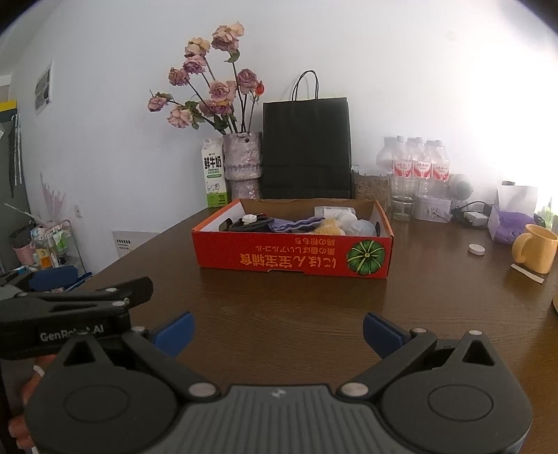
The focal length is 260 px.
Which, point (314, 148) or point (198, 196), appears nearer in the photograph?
point (314, 148)

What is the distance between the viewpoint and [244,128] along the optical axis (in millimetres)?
700

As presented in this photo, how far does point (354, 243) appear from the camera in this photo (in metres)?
0.364

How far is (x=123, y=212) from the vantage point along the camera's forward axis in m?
1.157

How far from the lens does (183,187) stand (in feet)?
3.240

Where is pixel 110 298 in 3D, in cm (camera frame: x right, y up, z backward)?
(-9.6, -2.6, -12.2)

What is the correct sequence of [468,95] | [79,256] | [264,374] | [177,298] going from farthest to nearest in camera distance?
[79,256], [468,95], [177,298], [264,374]

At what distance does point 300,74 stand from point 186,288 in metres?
0.714

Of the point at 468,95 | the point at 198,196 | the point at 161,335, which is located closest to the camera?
the point at 161,335

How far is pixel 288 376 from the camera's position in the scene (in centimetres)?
23.5

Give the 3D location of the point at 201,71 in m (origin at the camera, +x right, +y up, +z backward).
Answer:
(-0.213, 0.488, -0.552)

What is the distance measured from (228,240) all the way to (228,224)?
14.2 centimetres

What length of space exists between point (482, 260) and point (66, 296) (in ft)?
1.975

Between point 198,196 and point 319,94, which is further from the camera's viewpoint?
point 198,196

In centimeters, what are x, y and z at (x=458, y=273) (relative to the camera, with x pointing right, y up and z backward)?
(31.1, -3.7, -37.3)

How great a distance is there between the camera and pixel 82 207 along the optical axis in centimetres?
126.5

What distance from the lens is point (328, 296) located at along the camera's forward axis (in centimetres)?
35.3

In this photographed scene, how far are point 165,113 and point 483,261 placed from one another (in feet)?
3.774

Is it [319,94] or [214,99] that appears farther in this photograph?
[319,94]

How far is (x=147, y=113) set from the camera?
89.5cm

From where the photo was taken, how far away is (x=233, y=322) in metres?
0.315

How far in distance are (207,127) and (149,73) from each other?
0.423 meters

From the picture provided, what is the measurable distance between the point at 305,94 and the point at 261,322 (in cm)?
71.1
